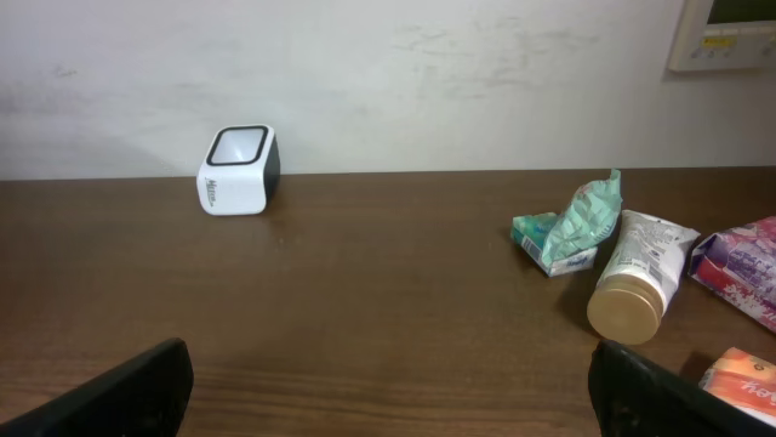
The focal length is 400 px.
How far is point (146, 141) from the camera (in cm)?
64.3
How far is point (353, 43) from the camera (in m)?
0.55
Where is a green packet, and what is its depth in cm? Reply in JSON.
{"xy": [553, 236], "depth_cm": 36.4}
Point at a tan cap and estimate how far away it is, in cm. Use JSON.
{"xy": [623, 308], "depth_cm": 29.4}
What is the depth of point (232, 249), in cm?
46.0
